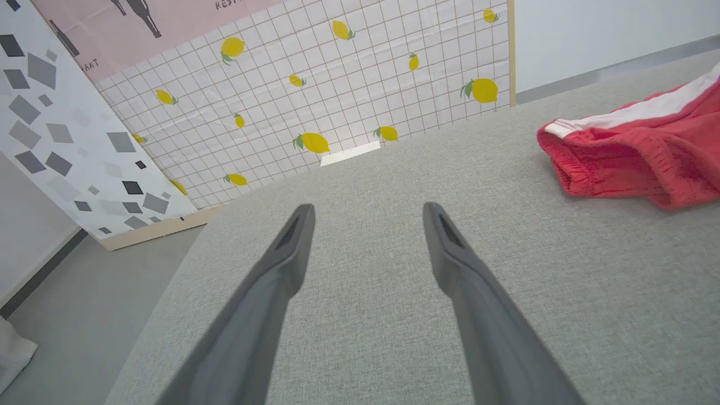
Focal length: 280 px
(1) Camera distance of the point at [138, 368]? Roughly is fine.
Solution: Approximately 27 centimetres.
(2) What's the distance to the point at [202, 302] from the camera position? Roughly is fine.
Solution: 30 centimetres.
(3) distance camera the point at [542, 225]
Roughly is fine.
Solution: 23 centimetres.
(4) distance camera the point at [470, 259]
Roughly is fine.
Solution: 8 centimetres, roughly.
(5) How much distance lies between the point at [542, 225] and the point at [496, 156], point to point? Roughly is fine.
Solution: Roughly 12 centimetres.
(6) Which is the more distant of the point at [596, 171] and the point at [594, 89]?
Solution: The point at [594, 89], it's more distant.
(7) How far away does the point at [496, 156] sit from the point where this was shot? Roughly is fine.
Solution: Its depth is about 33 centimetres.
